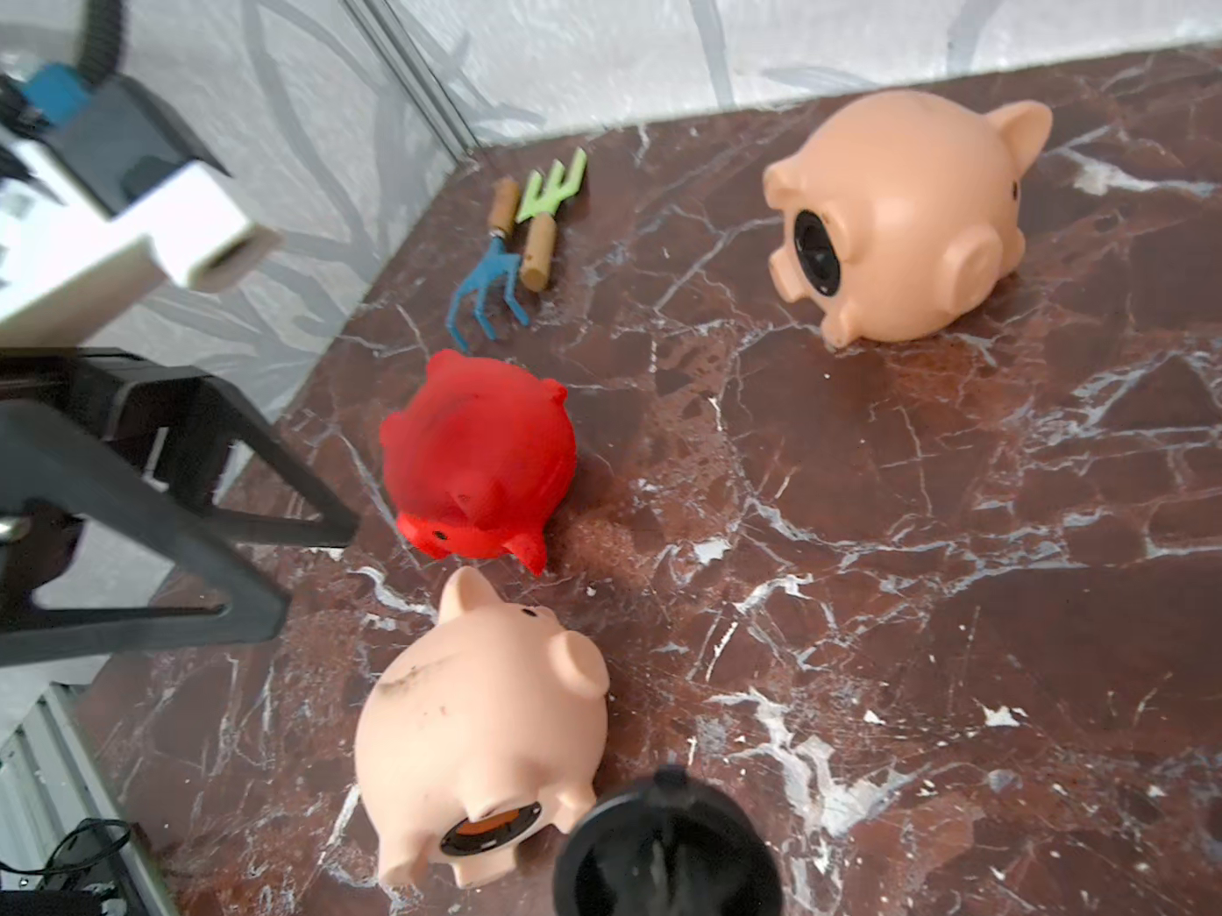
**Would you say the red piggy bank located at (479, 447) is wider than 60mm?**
Yes.

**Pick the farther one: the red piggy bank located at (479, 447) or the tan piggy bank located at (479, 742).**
red piggy bank

